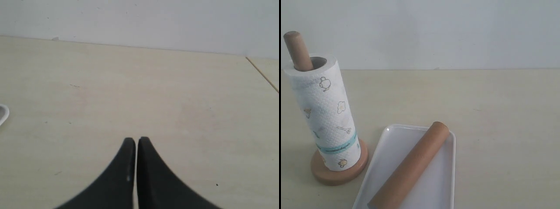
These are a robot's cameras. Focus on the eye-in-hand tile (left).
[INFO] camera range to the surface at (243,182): 11.9 in
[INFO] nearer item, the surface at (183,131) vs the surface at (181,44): The surface at (183,131)
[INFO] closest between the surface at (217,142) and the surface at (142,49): The surface at (217,142)
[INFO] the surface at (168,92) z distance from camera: 18.7 in
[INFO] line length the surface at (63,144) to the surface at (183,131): 7.9 in
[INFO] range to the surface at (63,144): 13.2 in
